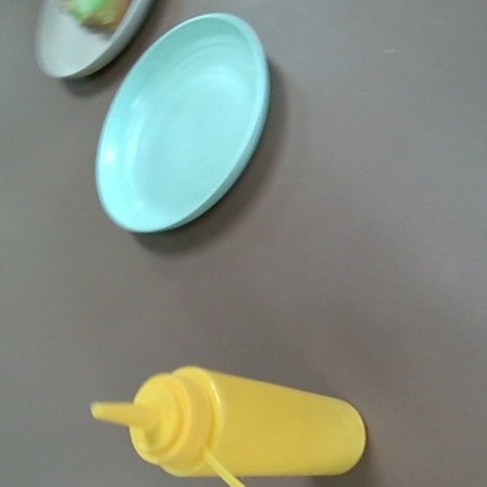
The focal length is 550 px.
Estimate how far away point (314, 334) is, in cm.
37.3
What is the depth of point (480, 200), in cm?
32.6
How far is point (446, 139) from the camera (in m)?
0.346
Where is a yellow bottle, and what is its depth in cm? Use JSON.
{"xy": [198, 422], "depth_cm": 22.2}
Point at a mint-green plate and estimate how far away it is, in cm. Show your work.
Location: (186, 118)
Edges: (130, 230), (237, 18)
Size in the image = √((237 − 130)² + (230 − 18)²) = 237 px
Actual size ≈ 19.8 cm
Depth = focal length × actual size ÷ size in the image = 550 × 19.8 ÷ 237 = 45.9 cm
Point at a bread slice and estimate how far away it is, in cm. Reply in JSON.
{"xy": [98, 6], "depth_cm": 57.3}
